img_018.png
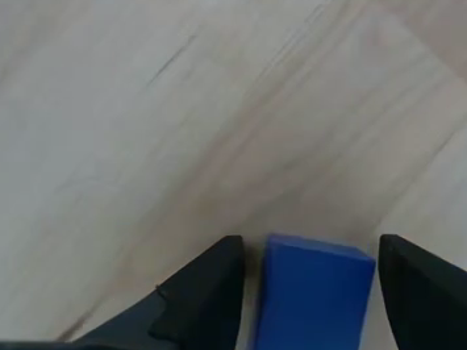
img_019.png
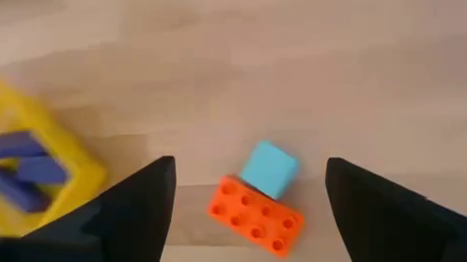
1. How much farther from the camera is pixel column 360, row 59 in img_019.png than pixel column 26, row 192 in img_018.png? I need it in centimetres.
11.5cm
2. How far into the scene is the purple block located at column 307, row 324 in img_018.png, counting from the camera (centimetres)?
10.2cm
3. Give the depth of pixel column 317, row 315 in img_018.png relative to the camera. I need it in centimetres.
10.2cm
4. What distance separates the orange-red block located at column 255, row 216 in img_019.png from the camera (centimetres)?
22.9cm
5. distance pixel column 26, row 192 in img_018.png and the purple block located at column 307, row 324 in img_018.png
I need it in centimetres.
8.1cm
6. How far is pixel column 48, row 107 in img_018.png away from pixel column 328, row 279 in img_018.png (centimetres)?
8.4cm
